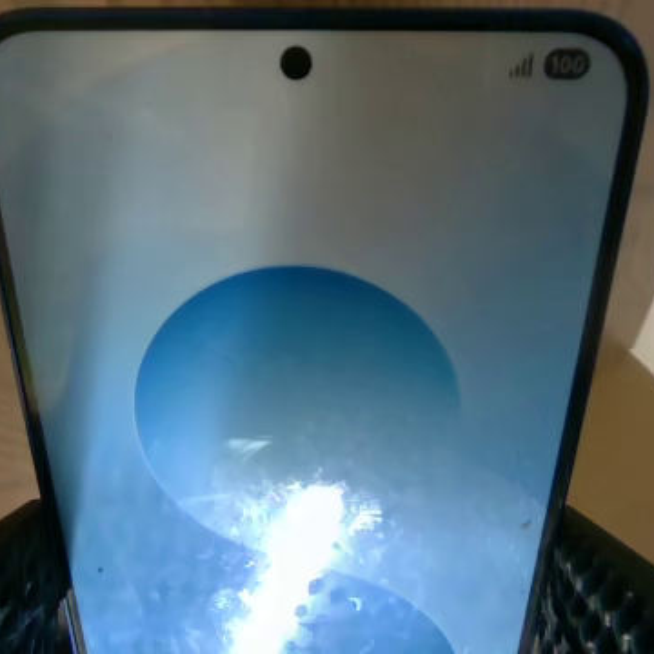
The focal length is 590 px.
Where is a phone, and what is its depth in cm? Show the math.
Location: (304, 191)
Edges: (9, 331), (598, 331)
Span in the image = 598 − 9 = 589 px
True span ≈ 7.6 cm
Distance = focal length × true span / span in the image = 590 × 7.6 / 589 = 7.6 cm
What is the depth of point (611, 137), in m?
0.064
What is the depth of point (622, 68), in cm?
6.1
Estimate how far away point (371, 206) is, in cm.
7.0
